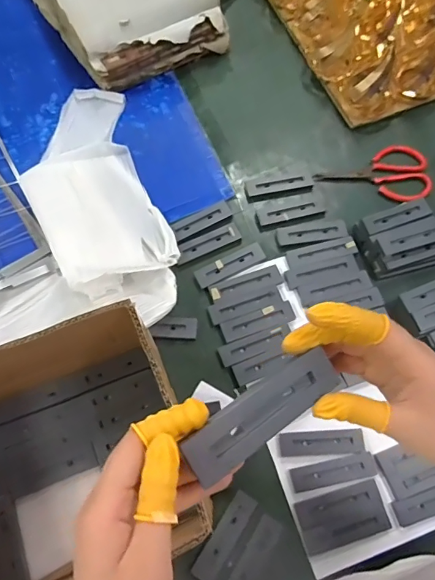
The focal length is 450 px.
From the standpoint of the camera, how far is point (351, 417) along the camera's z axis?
27.5 centimetres

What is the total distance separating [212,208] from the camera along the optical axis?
0.71 m

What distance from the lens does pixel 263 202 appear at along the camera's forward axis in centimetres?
71.5

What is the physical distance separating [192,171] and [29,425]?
454 mm

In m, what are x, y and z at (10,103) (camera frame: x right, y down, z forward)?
(-0.355, -0.320, 0.770)

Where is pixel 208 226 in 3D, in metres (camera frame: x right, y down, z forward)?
(-0.015, -0.099, 0.702)

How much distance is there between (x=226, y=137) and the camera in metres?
0.77

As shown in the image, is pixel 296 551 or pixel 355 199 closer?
pixel 296 551

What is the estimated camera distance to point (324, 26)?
0.80 m

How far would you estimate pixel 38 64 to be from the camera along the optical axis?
0.80 meters

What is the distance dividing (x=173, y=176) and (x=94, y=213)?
157mm

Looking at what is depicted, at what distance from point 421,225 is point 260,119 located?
1.052 feet

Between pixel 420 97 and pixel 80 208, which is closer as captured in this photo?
pixel 80 208

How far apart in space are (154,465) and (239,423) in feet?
0.21

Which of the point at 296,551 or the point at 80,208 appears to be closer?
the point at 296,551

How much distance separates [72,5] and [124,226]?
40.1 cm

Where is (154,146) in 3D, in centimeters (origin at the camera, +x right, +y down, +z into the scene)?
(-10.6, -24.2, 75.9)

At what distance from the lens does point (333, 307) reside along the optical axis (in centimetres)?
27.1

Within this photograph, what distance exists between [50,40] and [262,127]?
0.42m

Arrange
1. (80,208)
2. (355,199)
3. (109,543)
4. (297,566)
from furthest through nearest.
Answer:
(355,199), (80,208), (297,566), (109,543)

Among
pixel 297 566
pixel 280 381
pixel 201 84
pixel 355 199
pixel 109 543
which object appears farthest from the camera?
pixel 201 84

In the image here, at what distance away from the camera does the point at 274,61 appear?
2.670 ft

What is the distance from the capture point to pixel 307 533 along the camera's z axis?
560mm
